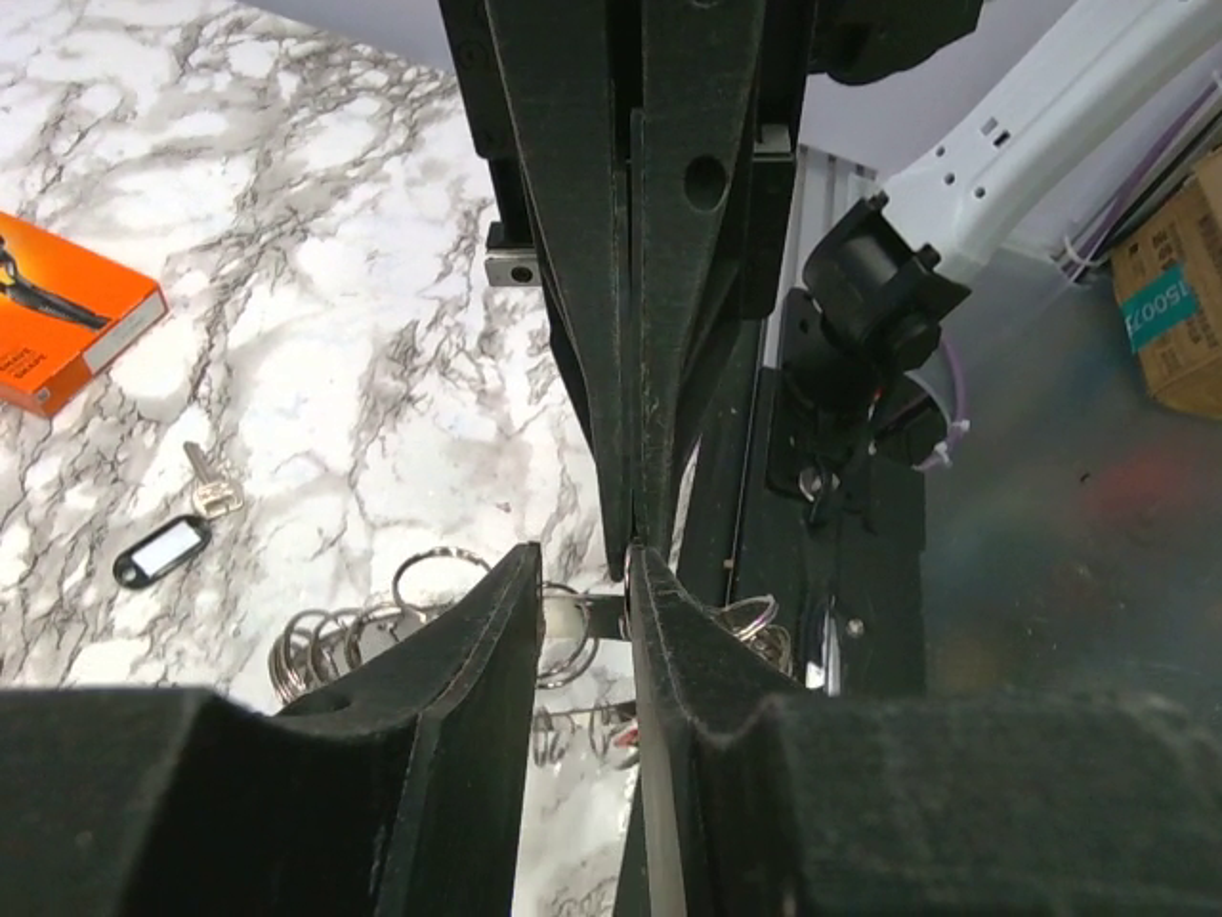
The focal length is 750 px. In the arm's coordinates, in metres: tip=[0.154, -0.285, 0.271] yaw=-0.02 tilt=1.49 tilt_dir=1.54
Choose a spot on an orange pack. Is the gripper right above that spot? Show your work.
Orange pack: pixel (73, 306)
Spot straight below the gripper: (495, 813)
Gap right in the image ≈ -0.268 m
Gap up in the image ≈ 0.250 m
Image right, in the arm's axes = (cos(yaw), sin(yaw)) = (cos(-0.02), sin(-0.02)) = (1.000, -0.020)
Image up, in the arm's axes = (-sin(yaw), cos(yaw)) = (0.020, 1.000)
Move = gap right · image right + gap up · image up = -0.268 · (1.000, -0.020) + 0.250 · (0.020, 1.000) = (-0.263, 0.255) m
New position = tip + move = (0.154, -0.285) + (-0.263, 0.255) = (-0.109, -0.030) m
Distance to move = √((-0.263)² + 0.255²) = 0.366 m
Lined up (within 0.02 m)? 0.366 ≥ 0.02, so no
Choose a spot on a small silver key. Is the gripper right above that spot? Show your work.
Small silver key: pixel (218, 497)
Spot straight below the gripper: (495, 813)
Gap right in the image ≈ -0.166 m
Gap up in the image ≈ 0.152 m
Image right, in the arm's axes = (cos(yaw), sin(yaw)) = (cos(-0.02), sin(-0.02)) = (1.000, -0.020)
Image up, in the arm's axes = (-sin(yaw), cos(yaw)) = (0.020, 1.000)
Move = gap right · image right + gap up · image up = -0.166 · (1.000, -0.020) + 0.152 · (0.020, 1.000) = (-0.163, 0.155) m
New position = tip + move = (0.154, -0.285) + (-0.163, 0.155) = (-0.009, -0.130) m
Distance to move = √((-0.163)² + 0.155²) = 0.225 m
Lined up (within 0.02 m)? 0.225 ≥ 0.02, so no
